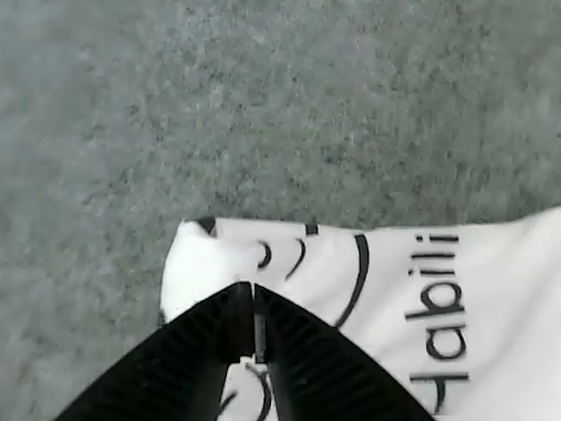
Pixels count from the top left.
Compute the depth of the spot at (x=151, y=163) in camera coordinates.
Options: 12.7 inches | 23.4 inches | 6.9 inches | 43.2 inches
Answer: 6.9 inches
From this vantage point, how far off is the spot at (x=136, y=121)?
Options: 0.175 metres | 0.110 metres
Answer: 0.175 metres
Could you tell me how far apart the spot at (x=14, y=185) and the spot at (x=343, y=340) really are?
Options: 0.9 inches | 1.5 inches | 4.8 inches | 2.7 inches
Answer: 4.8 inches
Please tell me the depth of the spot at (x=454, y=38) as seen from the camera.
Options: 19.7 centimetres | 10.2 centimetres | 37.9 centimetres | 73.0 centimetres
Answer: 19.7 centimetres
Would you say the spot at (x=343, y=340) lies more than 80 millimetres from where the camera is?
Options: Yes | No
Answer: Yes
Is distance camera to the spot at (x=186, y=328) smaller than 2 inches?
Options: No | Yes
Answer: No
